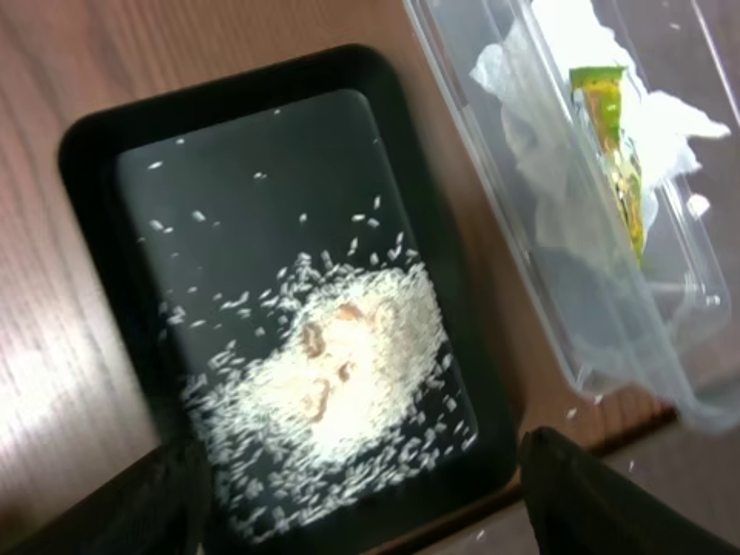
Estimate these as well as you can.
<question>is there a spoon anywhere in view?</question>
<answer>No, no spoon visible</answer>
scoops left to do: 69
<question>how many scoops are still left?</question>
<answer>69 scoops</answer>
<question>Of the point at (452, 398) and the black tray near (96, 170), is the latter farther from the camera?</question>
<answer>no</answer>
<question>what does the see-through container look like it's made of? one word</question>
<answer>Plastic</answer>
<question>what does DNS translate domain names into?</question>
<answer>IP addresses</answer>
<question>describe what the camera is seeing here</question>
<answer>A black tray holds a heap of white rice-like grains with a few brownish bits, next to a clear container with white tissue and a green-and-yellow wrapper, on a brown wooden-looking surface.</answer>
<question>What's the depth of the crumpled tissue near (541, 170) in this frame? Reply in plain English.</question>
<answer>Looks like 28.5 cm.</answer>
